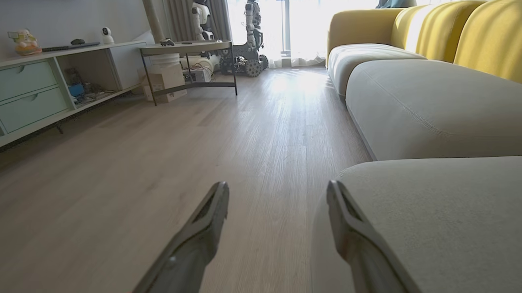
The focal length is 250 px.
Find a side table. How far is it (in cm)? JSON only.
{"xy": [185, 49], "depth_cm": 194.9}
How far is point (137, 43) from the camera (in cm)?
219.5
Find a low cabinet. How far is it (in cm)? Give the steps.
Position in the image: (20, 94)
Edges: (29, 56), (58, 121)
Apparent span = √((58 - 29)² + (121 - 56)²) = 71 px
Real span ≈ 39.3 cm
Depth = focal length · real span / apparent span = 250 · 39.3 / 71 = 138.4 cm
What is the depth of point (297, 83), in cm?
273.0
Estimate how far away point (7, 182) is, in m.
1.174
